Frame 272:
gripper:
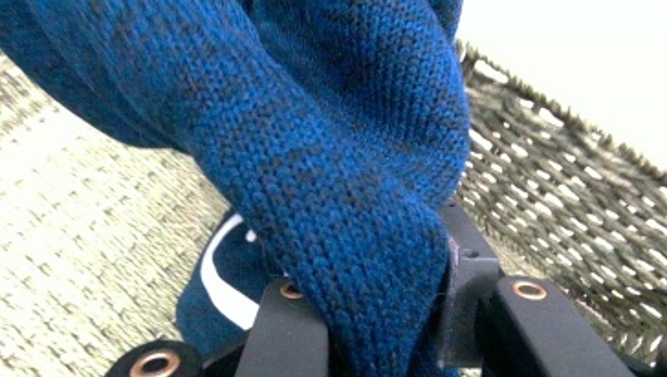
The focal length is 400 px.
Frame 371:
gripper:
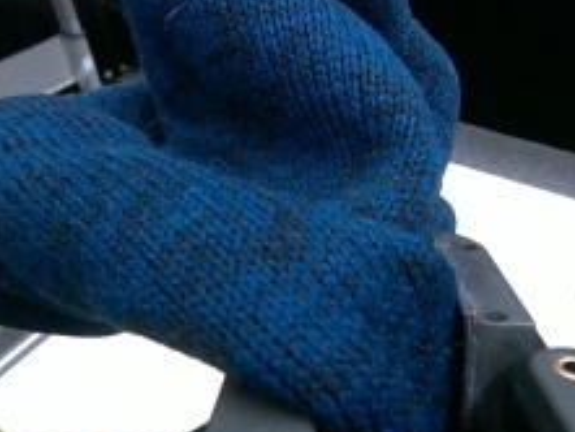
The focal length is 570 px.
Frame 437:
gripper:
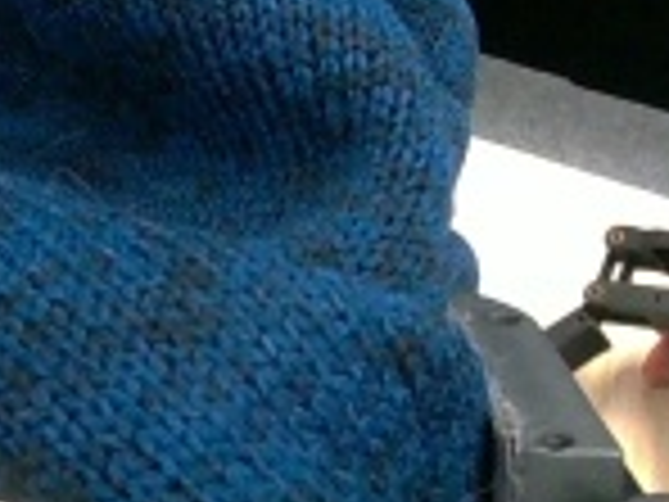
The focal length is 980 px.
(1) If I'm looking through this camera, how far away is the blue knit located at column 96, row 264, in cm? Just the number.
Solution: 7
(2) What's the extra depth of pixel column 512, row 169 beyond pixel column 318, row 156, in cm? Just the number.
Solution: 39
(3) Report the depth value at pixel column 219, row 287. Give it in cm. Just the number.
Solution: 7
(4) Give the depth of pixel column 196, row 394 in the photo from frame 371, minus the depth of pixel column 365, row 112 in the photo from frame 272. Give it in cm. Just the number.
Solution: 39
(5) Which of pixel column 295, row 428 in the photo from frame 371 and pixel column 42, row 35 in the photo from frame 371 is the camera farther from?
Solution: pixel column 42, row 35 in the photo from frame 371
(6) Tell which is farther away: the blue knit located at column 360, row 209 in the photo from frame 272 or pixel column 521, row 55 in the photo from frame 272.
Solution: pixel column 521, row 55 in the photo from frame 272
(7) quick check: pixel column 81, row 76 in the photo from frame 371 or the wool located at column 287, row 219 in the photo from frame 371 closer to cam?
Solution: wool located at column 287, row 219 in the photo from frame 371
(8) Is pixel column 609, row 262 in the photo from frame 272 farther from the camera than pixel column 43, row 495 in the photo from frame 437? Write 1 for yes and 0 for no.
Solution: 1
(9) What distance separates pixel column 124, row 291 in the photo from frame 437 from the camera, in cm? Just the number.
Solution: 7
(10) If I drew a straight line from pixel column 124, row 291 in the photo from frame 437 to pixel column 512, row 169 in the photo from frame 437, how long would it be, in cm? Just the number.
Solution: 42
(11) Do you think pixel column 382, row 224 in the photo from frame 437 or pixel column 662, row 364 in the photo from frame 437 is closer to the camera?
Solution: pixel column 382, row 224 in the photo from frame 437
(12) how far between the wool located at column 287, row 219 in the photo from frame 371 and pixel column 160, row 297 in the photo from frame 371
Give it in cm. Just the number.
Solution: 2
